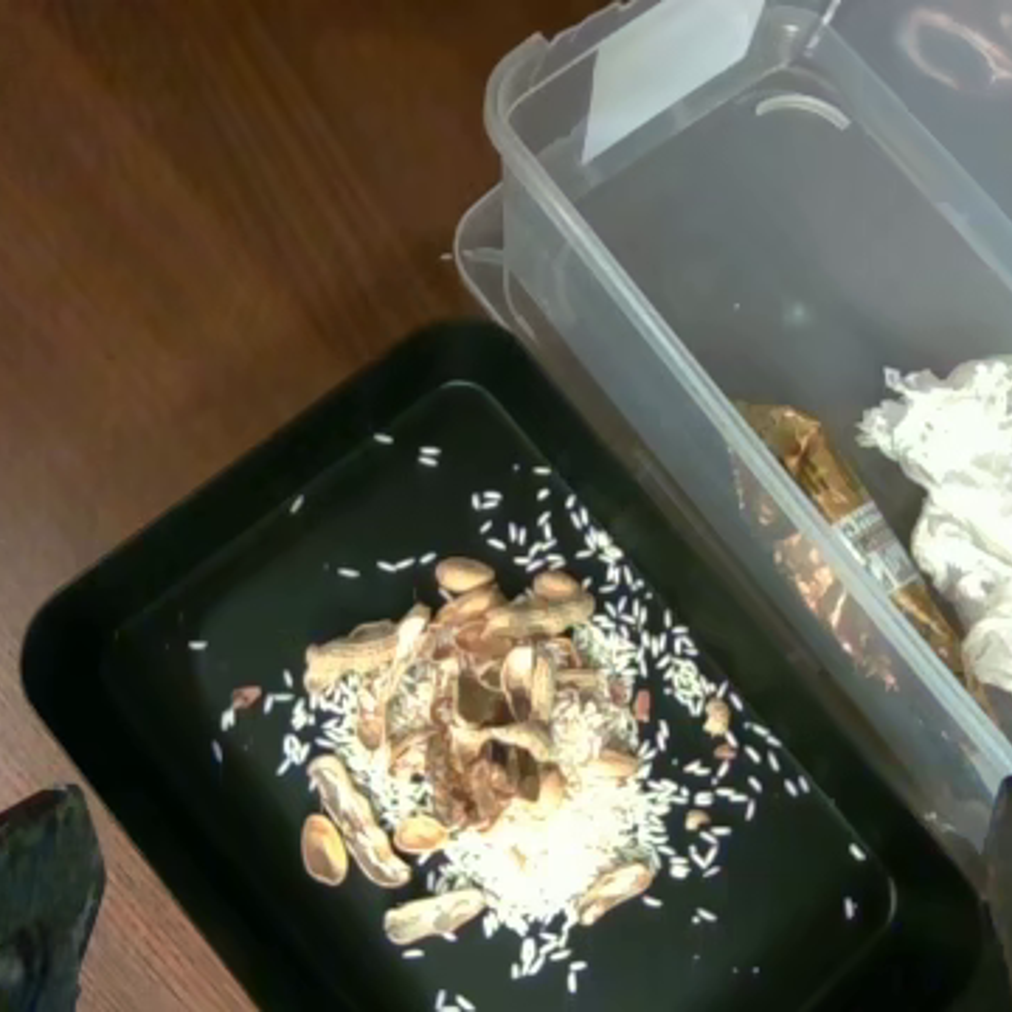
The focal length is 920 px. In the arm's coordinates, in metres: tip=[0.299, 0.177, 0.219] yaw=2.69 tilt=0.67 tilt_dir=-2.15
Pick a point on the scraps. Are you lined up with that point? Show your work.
Scraps: pixel (476, 737)
Going straight down, the gripper lands at: (486, 744)
Offset right in the picture ~ -0.004 m
Offset up in the picture ~ 0.003 m
Picture right, in the arm's axes = (cos(yaw), sin(yaw)) = (cos(2.69), sin(2.69)) = (-0.900, 0.436)
Picture up, in the arm's axes = (-sin(yaw), cos(yaw)) = (-0.436, -0.900)
Move = offset right * picture right + offset up * picture up = -0.004 * (-0.900, 0.436) + 0.003 * (-0.436, -0.900) = (0.002, -0.004) m
Goal = tip + move = (0.299, 0.177) + (0.002, -0.004) = (0.301, 0.173) m
Distance to move = sqrt(0.002**2 + (-0.004)**2) = 0.004 m
Lined up (within 0.02 m)? 0.004 < 0.02, so yes
